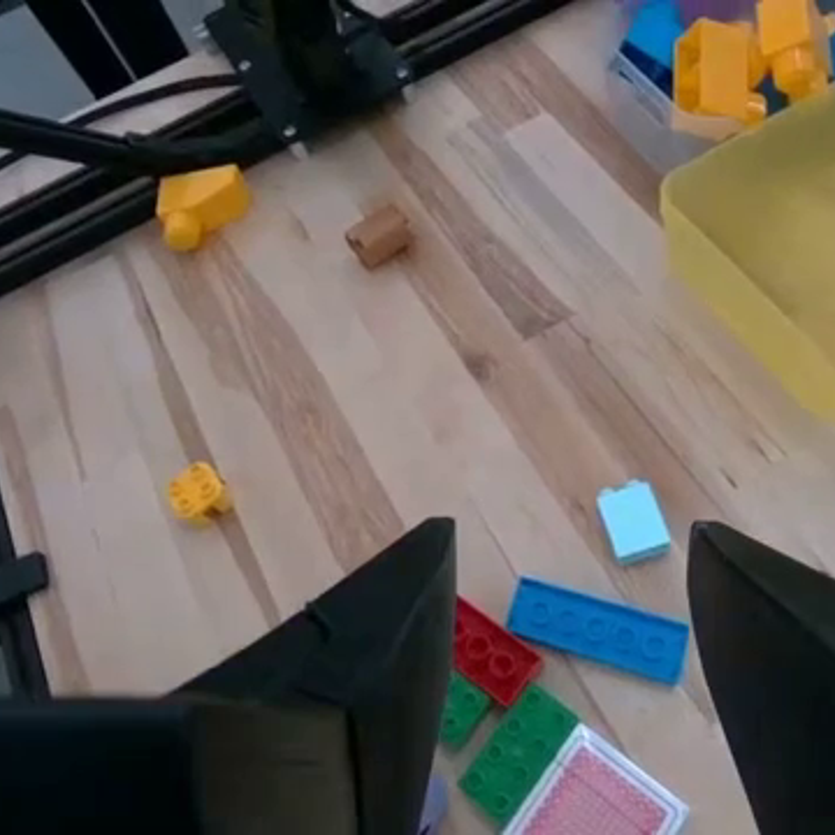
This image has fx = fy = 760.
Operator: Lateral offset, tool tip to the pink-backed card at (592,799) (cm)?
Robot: Probably 3.2 cm right.
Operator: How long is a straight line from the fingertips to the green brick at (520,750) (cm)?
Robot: That's about 31.0 cm.
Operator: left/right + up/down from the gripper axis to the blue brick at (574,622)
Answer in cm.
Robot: It's 2.7 cm right and 19.4 cm down in the gripper's frame.
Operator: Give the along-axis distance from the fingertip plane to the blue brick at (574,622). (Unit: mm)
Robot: 252 mm.
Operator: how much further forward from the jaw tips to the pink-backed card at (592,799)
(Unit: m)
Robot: The pink-backed card at (592,799): 0.182 m.
